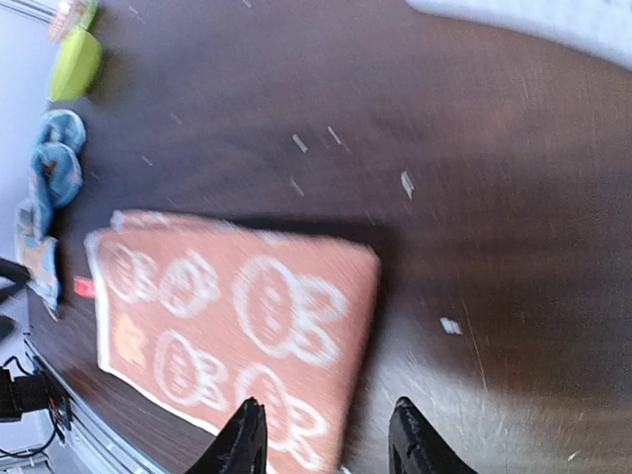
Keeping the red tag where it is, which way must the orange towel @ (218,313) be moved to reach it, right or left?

Left

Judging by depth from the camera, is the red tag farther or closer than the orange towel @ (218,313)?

Farther

